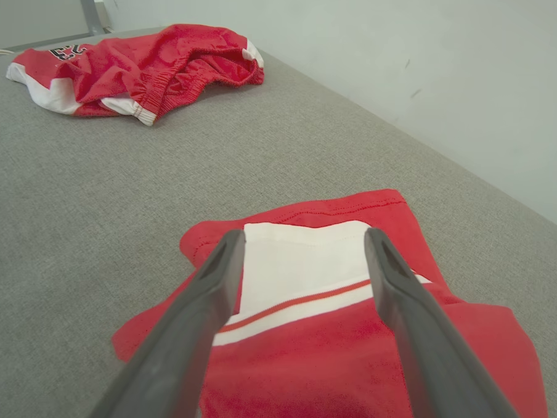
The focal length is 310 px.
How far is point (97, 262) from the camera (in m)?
0.204
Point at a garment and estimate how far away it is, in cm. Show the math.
Location: (139, 76)
Edge pixels: (31, 97), (262, 58)
Size in pixels = √((262 − 31)² + (97 − 58)²) = 234 px
Actual size ≈ 24.3 cm
Distance = focal length × actual size / size in pixels = 310 × 24.3 / 234 = 32.2 cm
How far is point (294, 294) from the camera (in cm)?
20.5
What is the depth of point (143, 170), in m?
0.260
